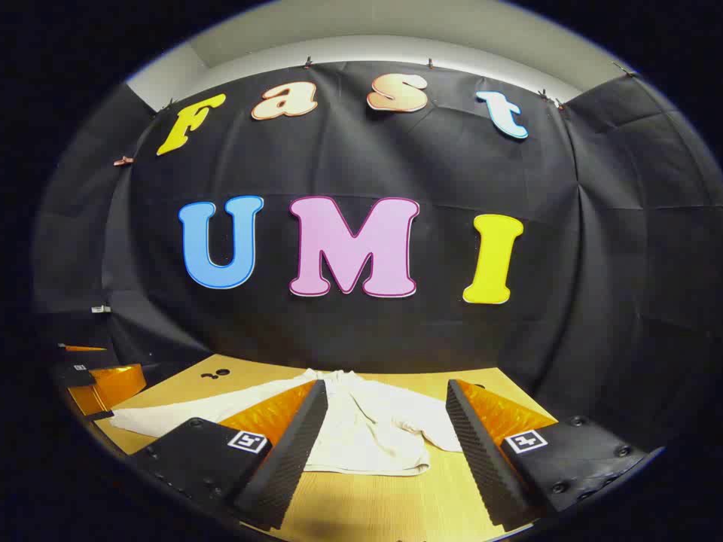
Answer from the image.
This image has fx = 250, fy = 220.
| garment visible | Yes. |
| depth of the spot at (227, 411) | 41.1 centimeters. |
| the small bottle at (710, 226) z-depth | Not in this picture. |
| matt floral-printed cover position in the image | Matt floral-printed cover not visible. |
